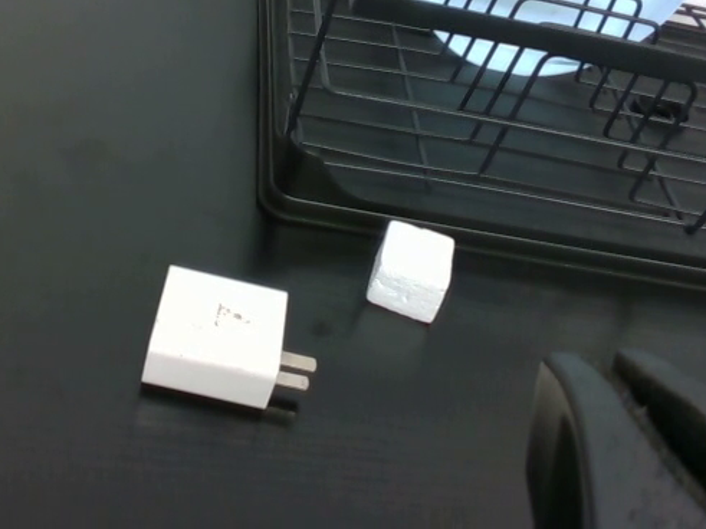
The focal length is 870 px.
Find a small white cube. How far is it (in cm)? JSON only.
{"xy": [411, 270], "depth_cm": 44.4}
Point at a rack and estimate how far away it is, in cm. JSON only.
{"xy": [594, 166], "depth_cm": 56.6}
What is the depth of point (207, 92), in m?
0.571
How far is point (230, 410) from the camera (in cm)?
38.0
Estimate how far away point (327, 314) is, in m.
0.437
